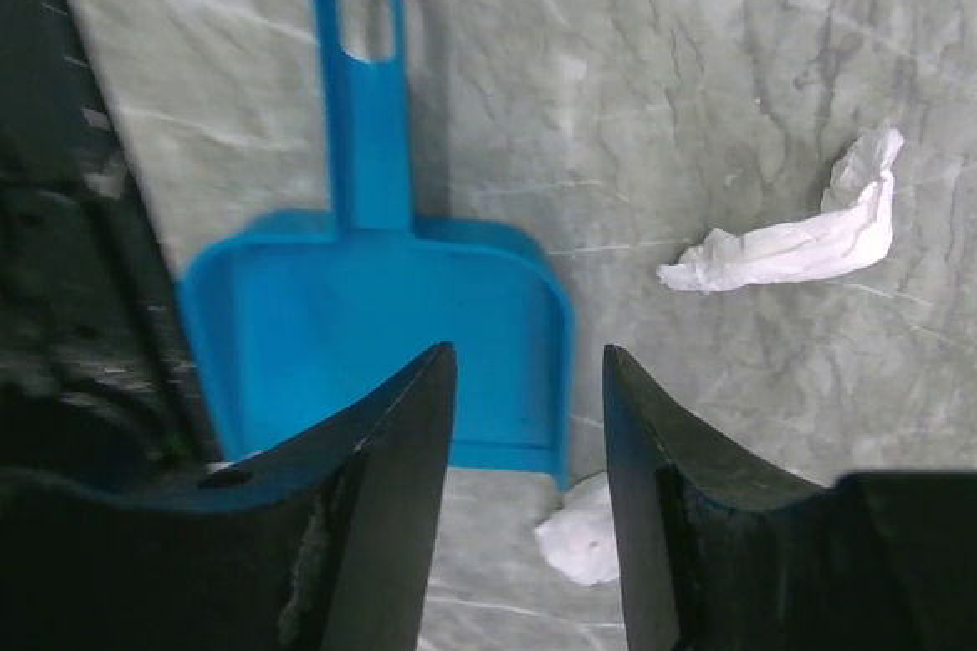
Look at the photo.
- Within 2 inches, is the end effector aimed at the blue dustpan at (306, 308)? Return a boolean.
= False
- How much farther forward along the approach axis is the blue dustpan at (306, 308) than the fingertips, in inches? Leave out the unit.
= 1.9
